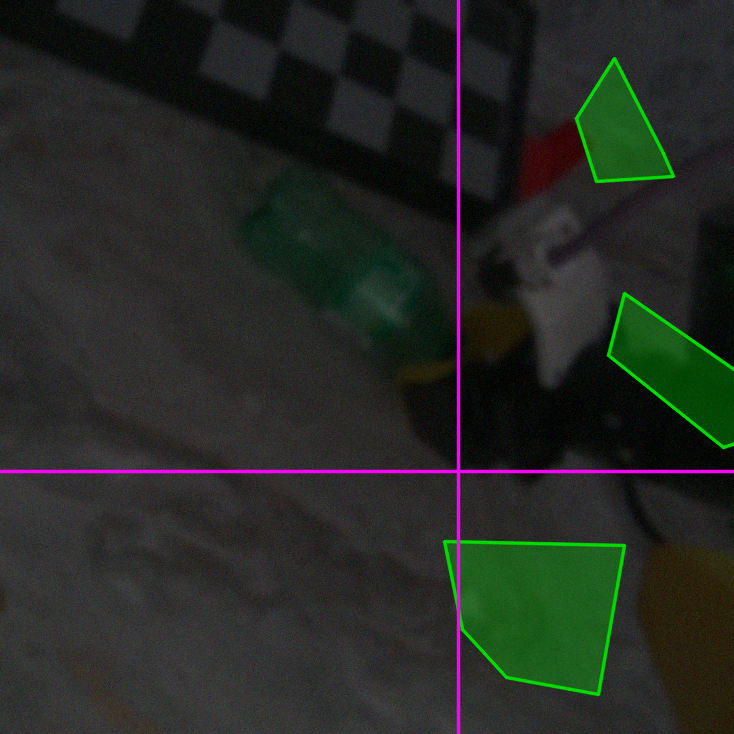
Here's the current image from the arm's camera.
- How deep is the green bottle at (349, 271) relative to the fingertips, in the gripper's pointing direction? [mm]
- 265 millimeters or so.
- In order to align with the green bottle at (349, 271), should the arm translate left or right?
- My answer: right.
